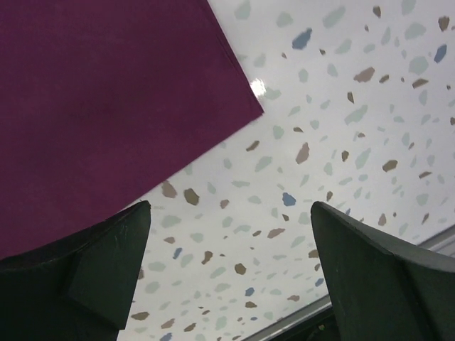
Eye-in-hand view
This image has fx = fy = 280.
How far does the hand need to go straight ahead to be even with the cloth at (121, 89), in inches? Digits only. 3.8
Which side would I find the cloth on relative to my fingers, left or right? left
